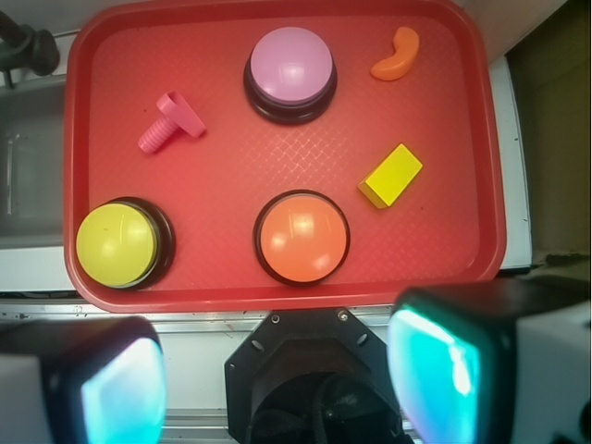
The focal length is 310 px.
* **camera range to the red tray seen at (x=214, y=120) (cm):** 29
* **distance from camera to the small yellow block seen at (x=391, y=175) (cm):** 27
* **sensor-to-big yellow button seen at (x=116, y=245) distance (cm):** 25
